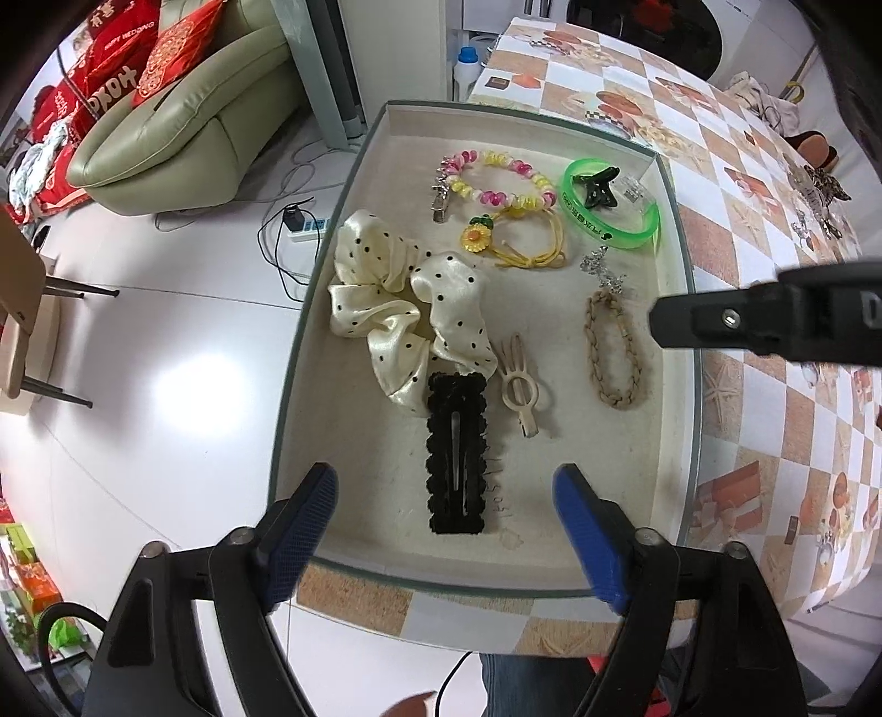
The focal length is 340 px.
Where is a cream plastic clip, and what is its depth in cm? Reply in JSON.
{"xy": [521, 386], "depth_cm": 17.4}
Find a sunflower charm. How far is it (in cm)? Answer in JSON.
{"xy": [476, 238], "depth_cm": 18.3}
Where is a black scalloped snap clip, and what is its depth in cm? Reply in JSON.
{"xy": [456, 453], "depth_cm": 16.2}
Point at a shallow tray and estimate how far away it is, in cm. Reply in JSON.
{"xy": [353, 182], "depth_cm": 17.4}
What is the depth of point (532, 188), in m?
0.203
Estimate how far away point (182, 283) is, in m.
0.822
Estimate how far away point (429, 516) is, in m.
0.164
